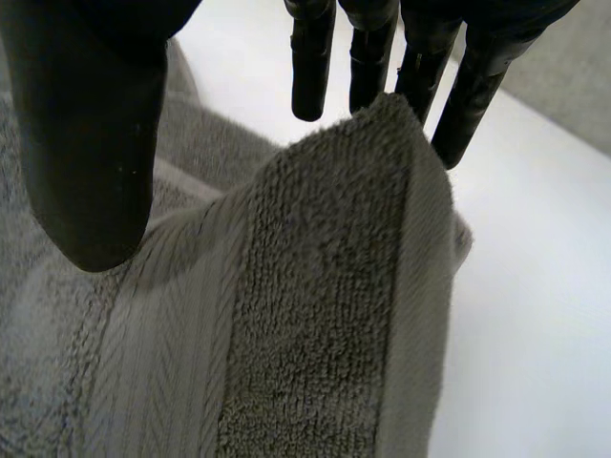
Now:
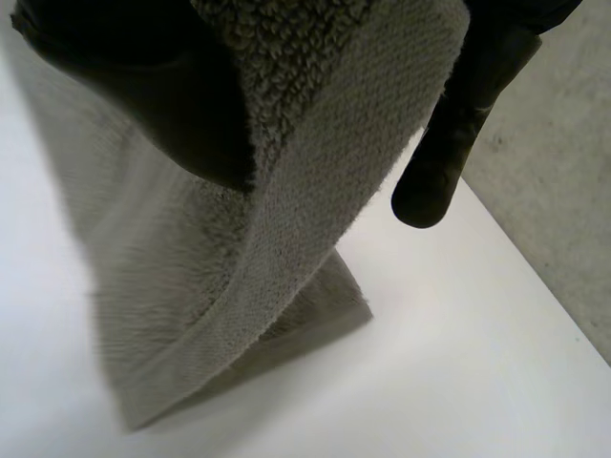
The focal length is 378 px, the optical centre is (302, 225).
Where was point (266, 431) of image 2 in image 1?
[450, 408]
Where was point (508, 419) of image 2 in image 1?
out of view
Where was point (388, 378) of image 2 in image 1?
[531, 313]
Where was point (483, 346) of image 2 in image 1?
[600, 249]
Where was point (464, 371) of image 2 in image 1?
[596, 281]
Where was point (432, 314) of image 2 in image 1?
[539, 234]
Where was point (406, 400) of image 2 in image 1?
[558, 329]
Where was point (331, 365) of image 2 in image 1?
[475, 320]
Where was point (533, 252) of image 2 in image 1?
[601, 139]
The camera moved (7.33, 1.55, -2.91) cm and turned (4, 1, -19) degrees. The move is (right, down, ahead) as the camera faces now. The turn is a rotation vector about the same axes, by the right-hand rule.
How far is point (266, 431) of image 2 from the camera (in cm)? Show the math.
Match in image 1: (450, 408)
Lens distortion: small
Without the rotation = (450, 408) rotated by (-4, -1, 19) degrees = (374, 480)
Parallax in x = 374 - 266 = 108 px
Pixels from centre = 374 - 302 = 72 px
Depth = (focal length × move right - pixels from centre × move ahead) / parallax = (378 × 7.33 - 72 × (-2.91)) / 108 = (2770.74 - (-209.52)) / 108 = 2980.26 / 108 = 27.6 cm
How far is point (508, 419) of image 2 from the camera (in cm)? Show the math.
Match in image 1: out of view, so can't triangulate
Depth by eye ≈ 37.3 cm
